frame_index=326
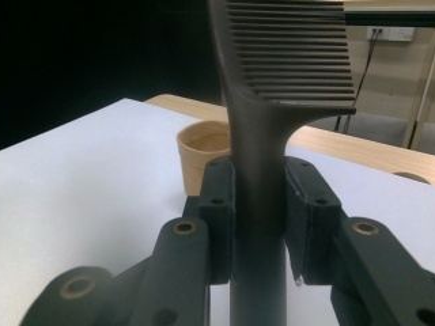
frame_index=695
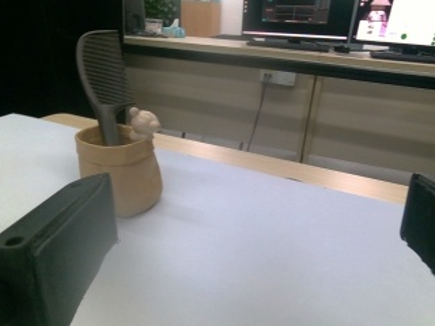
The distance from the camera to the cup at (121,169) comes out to 28 cm.
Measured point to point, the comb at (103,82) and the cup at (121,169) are 12 cm apart.
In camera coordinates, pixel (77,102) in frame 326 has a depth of 133 cm.
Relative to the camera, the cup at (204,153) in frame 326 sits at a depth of 27 cm.
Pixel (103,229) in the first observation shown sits 31 cm from the camera.
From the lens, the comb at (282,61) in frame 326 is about 8 cm away.
